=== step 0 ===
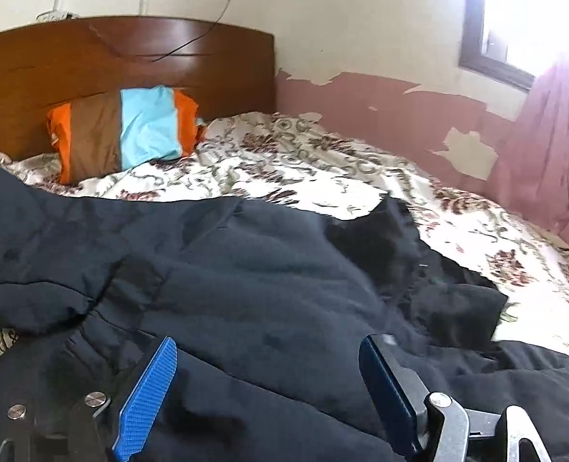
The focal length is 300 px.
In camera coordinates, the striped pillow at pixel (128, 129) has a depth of 769 mm.
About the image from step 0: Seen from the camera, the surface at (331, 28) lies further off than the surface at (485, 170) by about 141 mm.
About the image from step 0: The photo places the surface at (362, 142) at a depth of 1136 mm.
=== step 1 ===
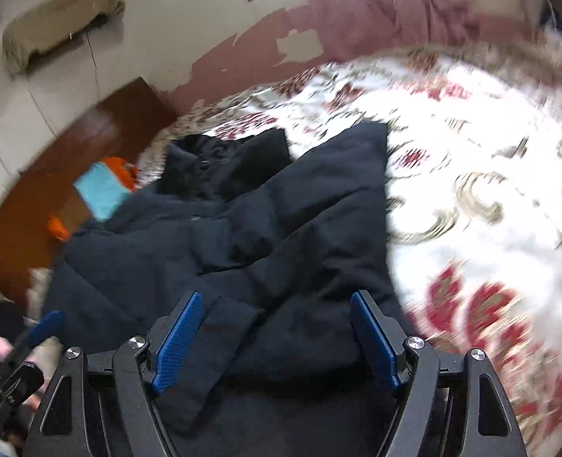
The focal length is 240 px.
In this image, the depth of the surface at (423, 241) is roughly 162 mm.
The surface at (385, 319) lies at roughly 88 mm from the camera.
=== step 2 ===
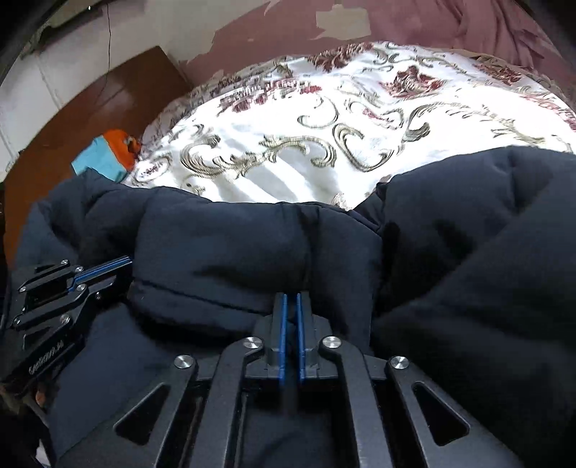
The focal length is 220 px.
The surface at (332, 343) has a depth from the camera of 73 mm.
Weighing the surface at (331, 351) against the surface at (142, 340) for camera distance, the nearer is the surface at (331, 351).
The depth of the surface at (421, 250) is 97 mm.
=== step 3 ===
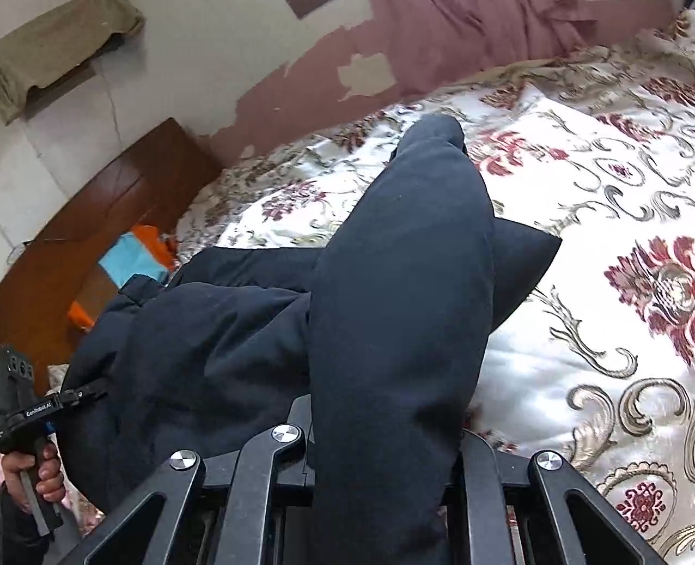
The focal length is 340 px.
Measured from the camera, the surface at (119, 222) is 1224 mm away.
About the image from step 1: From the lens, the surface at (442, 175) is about 193 mm away.
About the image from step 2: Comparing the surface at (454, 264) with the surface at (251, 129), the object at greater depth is the surface at (251, 129).
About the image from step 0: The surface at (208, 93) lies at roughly 1147 mm from the camera.
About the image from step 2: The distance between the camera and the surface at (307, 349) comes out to 73 mm.
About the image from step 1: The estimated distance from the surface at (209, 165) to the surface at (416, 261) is 373 mm.
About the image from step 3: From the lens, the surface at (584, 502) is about 50 mm away.
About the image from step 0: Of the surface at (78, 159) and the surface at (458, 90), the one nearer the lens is the surface at (78, 159).
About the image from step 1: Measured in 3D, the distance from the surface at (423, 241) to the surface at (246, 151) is 290 mm.
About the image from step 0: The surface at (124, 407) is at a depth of 62 mm.
